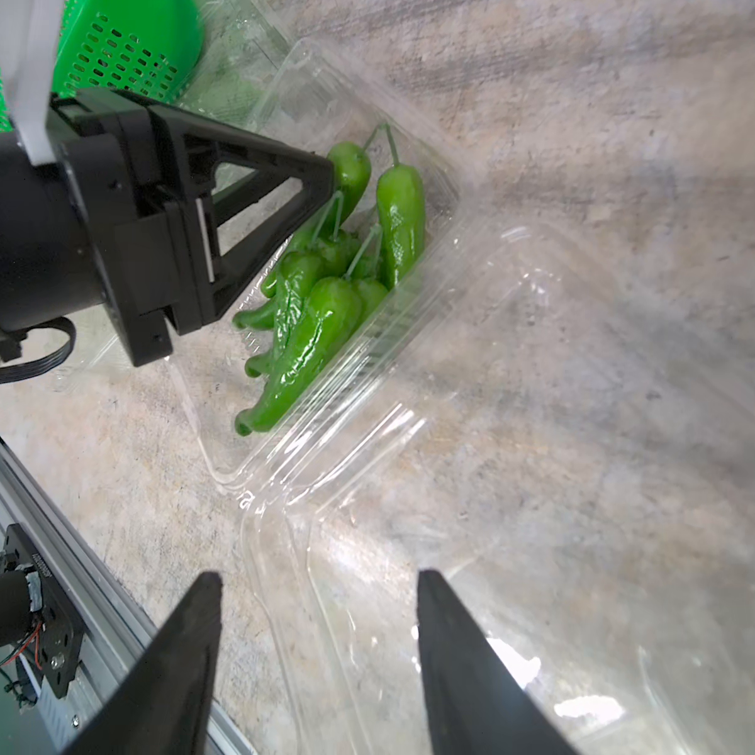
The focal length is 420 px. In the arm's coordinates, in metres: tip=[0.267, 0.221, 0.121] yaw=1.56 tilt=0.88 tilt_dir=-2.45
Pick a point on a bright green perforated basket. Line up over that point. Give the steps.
Bright green perforated basket: pixel (127, 43)
Where the gripper would land: (478, 525)
Gap right in the picture ≈ -0.204 m
Gap up in the picture ≈ 0.289 m
Picture right, in the arm's axes = (cos(yaw), sin(yaw)) = (cos(1.56), sin(1.56)) = (0.011, 1.000)
Picture up, in the arm's axes = (-sin(yaw), cos(yaw)) = (-1.000, 0.011)
Move = gap right * picture right + gap up * picture up = -0.204 * (0.011, 1.000) + 0.289 * (-1.000, 0.011) = (-0.291, -0.201) m
Goal = tip + move = (0.267, 0.221) + (-0.291, -0.201) = (-0.024, 0.020) m
Distance to move = sqrt((-0.291)^2 + (-0.201)^2) = 0.354 m
Lined up before the move (within 0.02 m)? 0.354 >= 0.02, so no
